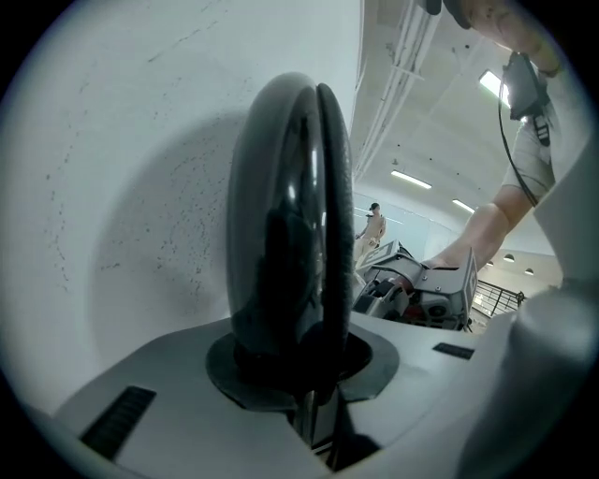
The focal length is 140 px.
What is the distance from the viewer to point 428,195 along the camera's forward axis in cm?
333.5

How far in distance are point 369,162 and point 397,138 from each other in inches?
40.32

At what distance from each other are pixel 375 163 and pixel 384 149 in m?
0.518

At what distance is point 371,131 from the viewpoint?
169.9 cm

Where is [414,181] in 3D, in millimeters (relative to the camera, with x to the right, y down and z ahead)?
(2743, -1382, 2687)

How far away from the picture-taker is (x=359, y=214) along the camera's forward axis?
3.785 m

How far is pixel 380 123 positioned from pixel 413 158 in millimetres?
2209

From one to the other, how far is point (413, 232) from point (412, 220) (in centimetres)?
36.9

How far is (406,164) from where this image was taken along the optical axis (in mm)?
2965

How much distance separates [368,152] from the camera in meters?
2.292

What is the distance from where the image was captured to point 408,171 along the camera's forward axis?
3.129 metres

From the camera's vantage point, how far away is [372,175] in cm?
362.8

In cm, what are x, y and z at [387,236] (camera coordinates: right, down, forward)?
(261.2, -7.6, 376.1)

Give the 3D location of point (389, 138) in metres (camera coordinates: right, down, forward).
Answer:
(2.116, -2.337, 2.557)

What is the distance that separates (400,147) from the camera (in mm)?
2660

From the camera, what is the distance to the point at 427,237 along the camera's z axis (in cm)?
349.9
